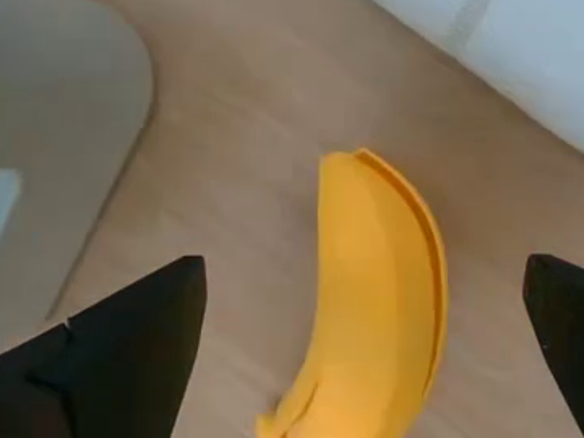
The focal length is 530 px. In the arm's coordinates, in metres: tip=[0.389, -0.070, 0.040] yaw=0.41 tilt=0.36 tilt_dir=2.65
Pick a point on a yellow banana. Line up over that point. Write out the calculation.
Yellow banana: pixel (367, 325)
Spot straight below the gripper: (384, 260)
Gap right in the picture ≈ -0.004 m
Gap up in the picture ≈ -0.018 m
Picture right, in the arm's axes = (cos(yaw), sin(yaw)) = (cos(0.41), sin(0.41)) = (0.917, 0.399)
Picture up, in the arm's axes = (-sin(yaw), cos(yaw)) = (-0.399, 0.917)
Move = gap right * picture right + gap up * picture up = -0.004 * (0.917, 0.399) + (-0.018) * (-0.399, 0.917) = (0.004, -0.018) m
New position = tip + move = (0.389, -0.070) + (0.004, -0.018) = (0.393, -0.088) m
Length of the move = sqrt(0.004^2 + (-0.018)^2) = 0.018 m
Lined up to begin with (within 0.02 m)? 0.018 < 0.02, so yes
